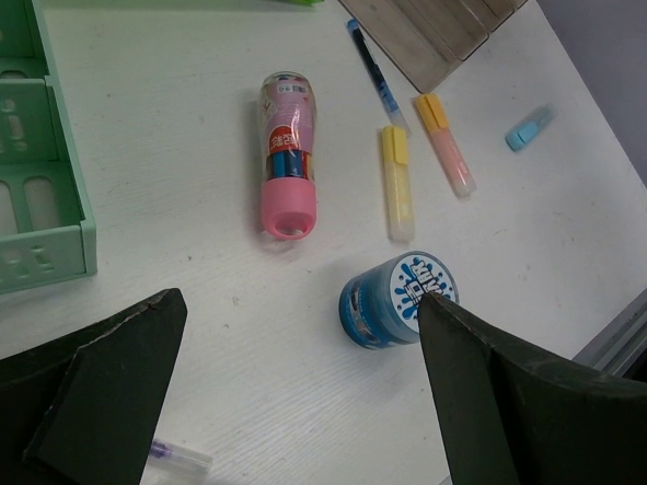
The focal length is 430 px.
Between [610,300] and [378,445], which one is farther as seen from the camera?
[610,300]

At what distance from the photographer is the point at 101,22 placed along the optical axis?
13.24 inches

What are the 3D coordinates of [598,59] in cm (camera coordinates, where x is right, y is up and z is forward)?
(44.3, 29.5, 70.1)

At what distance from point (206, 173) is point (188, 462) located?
0.677 ft

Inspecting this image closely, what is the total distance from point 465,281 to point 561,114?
0.342 metres

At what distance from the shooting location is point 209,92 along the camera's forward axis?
0.361 meters

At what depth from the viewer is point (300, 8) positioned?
0.441 meters

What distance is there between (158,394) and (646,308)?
636 millimetres

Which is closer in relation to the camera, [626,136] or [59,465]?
[59,465]

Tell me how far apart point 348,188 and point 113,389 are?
316 millimetres

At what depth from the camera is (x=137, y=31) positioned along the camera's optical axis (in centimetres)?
34.8

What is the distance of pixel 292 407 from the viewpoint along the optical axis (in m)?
0.308

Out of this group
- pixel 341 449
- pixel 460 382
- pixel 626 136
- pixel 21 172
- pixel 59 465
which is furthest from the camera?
pixel 626 136

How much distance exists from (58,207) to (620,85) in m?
0.798

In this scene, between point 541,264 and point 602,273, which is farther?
point 602,273

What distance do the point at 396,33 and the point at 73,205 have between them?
15.50 inches

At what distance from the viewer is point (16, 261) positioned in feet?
0.693

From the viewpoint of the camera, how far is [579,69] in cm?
72.2

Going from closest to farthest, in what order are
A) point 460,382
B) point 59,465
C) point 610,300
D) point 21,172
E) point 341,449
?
point 59,465 → point 460,382 → point 21,172 → point 341,449 → point 610,300

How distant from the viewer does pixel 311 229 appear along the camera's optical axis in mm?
331

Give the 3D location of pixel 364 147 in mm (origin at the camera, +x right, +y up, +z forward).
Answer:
(39, 92, 420)

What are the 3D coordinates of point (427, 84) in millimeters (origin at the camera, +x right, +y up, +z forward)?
(116, 176, 486)

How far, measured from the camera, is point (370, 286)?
0.313 metres
